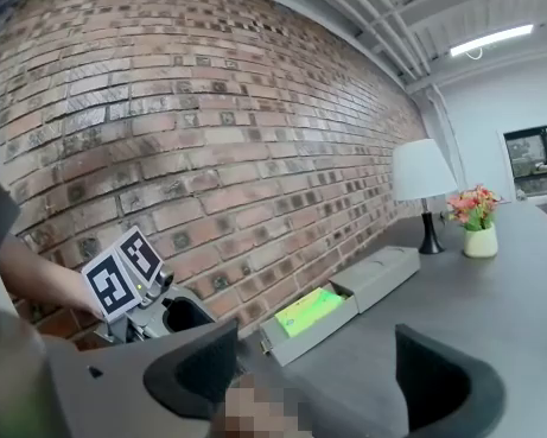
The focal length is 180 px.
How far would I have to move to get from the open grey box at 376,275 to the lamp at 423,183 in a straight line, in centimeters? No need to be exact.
30 cm.
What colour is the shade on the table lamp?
White
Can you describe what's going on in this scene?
A gripper is held over a dark grey tabletop that runs alongside a brick wall, with an open box holding a bright yellow-green item nearby. Further along the table are a lamp and a pot of flowers. On the left, an arm is next to another device carrying black-and-white square markers.
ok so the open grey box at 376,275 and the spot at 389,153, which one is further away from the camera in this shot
The spot at 389,153.
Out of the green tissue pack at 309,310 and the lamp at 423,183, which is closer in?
The green tissue pack.
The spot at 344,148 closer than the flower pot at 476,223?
No.
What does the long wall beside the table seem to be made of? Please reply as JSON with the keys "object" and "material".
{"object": "wall", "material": "brick"}
